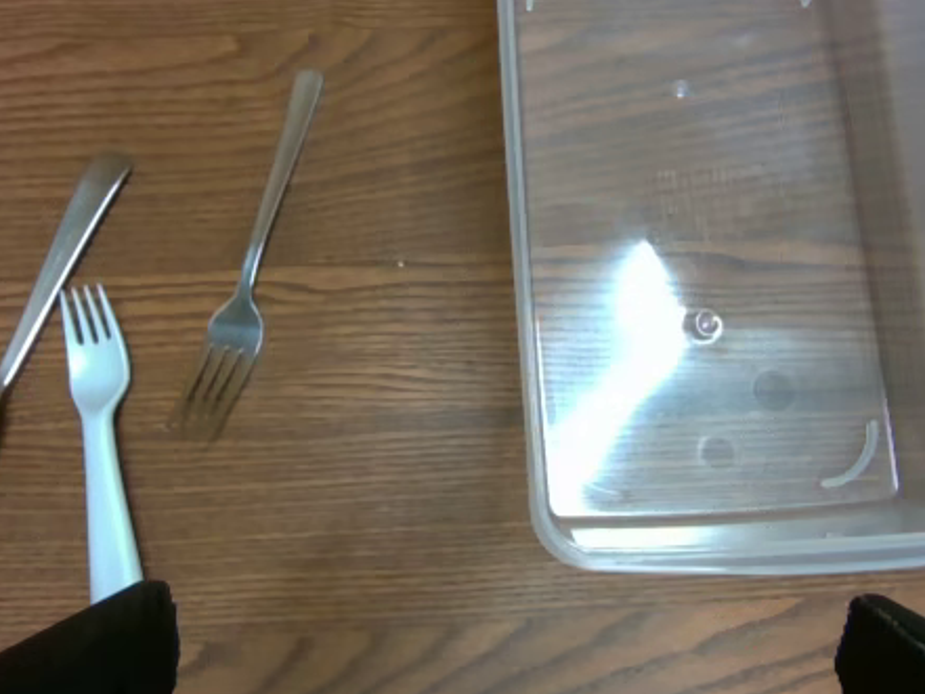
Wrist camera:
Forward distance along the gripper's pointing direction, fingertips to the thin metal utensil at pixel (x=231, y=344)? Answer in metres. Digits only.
0.205
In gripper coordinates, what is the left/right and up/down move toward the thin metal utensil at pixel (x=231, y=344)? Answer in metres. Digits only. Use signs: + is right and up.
-0.123, -0.048
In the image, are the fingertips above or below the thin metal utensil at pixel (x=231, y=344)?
below
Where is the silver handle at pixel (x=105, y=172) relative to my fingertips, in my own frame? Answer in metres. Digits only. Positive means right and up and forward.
-0.187, 0.019, 0.250
